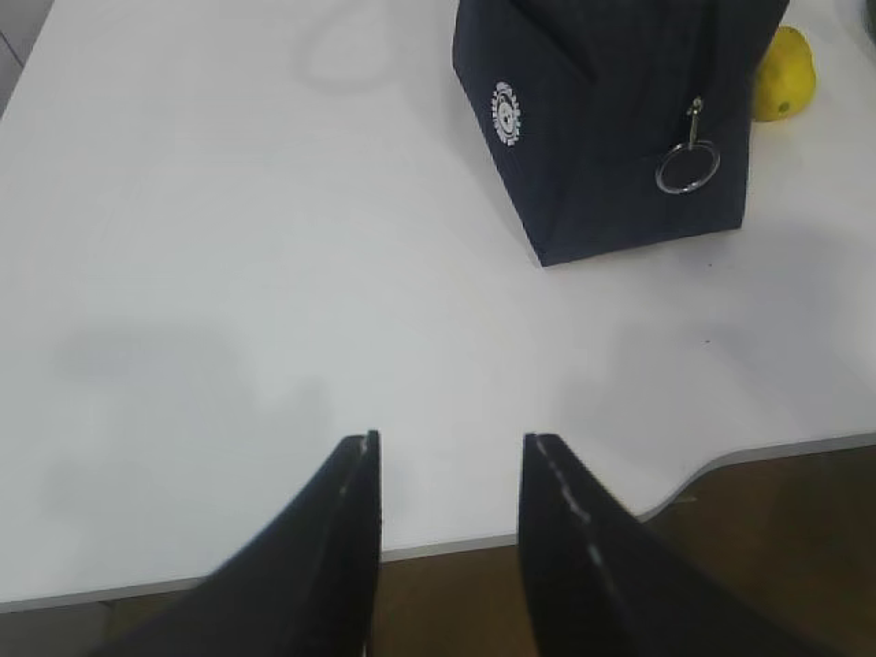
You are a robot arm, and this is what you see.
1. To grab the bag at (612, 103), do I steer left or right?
right
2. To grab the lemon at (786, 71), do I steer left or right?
right
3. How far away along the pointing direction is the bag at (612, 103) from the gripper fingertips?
The bag at (612, 103) is 20.5 cm ahead.
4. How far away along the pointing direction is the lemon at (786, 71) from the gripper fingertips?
Around 33.3 cm to go.
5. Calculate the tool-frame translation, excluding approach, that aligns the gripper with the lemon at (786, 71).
Move the gripper 20.5 cm to the right and 5.8 cm up.
